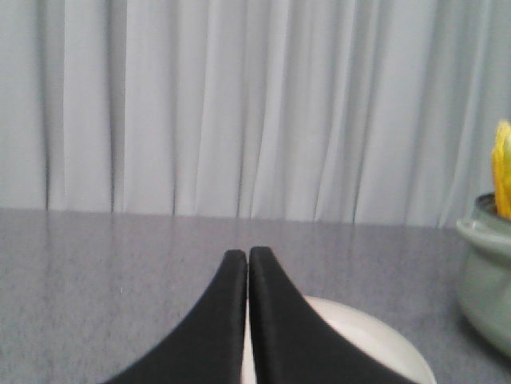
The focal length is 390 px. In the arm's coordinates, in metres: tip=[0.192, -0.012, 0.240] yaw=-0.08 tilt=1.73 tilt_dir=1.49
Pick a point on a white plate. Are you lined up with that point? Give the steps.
White plate: pixel (370, 334)
Where the gripper would land if lowered straight down: below the picture
Error right in the picture ~ 0.134 m
Error up in the picture ~ 0.229 m
Picture right, in the arm's axes = (cos(yaw), sin(yaw)) = (cos(-0.08), sin(-0.08)) = (0.997, -0.080)
Picture up, in the arm's axes = (-sin(yaw), cos(yaw)) = (0.080, 0.997)
Move = error right * picture right + error up * picture up = 0.134 * (0.997, -0.080) + 0.229 * (0.080, 0.997) = (0.152, 0.218) m
New position = tip + move = (0.192, -0.012) + (0.152, 0.218) = (0.344, 0.206) m
Distance to move = sqrt(0.152**2 + 0.218**2) = 0.266 m
Lined up (within 0.02 m)? 0.266 >= 0.02, so no
